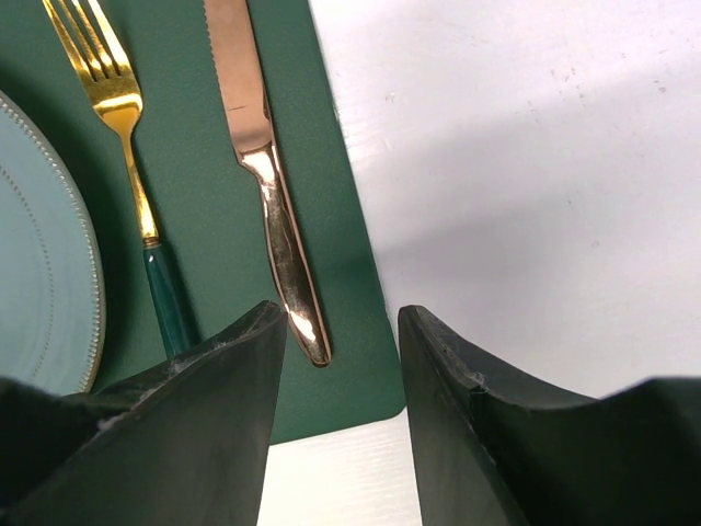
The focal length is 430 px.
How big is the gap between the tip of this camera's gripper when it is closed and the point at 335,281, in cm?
5.7

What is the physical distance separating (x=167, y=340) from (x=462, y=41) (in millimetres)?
191

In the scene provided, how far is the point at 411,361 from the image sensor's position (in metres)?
0.125

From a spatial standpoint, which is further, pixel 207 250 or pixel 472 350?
pixel 207 250

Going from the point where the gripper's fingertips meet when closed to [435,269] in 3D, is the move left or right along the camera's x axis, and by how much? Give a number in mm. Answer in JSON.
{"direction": "right", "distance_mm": 44}

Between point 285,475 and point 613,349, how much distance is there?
17.9 cm

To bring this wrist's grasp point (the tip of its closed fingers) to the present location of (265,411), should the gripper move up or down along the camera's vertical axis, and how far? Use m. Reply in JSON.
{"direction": "down", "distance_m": 0.024}

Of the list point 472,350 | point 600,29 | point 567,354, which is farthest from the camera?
point 567,354

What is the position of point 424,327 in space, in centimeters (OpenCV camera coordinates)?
(2.1, 1.8, 11.6)

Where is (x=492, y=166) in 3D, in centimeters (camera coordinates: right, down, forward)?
(6.5, -4.2, 19.4)

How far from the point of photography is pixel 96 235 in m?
0.204

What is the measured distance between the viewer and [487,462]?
60 millimetres

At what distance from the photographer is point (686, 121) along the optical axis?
18.7cm

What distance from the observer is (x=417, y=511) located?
0.228 meters

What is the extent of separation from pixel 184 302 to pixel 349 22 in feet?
0.488

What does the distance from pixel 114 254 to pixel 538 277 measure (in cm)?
20.3

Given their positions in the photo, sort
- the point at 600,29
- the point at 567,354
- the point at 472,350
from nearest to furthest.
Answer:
the point at 472,350
the point at 600,29
the point at 567,354

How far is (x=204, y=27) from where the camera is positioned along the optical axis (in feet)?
0.609

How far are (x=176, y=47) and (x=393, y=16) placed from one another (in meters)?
0.096

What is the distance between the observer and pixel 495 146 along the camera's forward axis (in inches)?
7.56

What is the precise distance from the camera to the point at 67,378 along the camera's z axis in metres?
0.203

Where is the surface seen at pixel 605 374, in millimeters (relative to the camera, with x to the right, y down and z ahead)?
(127, 56, 210)

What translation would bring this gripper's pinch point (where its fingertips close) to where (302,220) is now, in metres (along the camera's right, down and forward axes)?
(-0.018, -0.037, 0.052)

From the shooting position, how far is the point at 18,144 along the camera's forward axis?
182 millimetres

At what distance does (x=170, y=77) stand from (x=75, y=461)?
0.186 meters

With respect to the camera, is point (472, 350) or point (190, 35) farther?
point (190, 35)
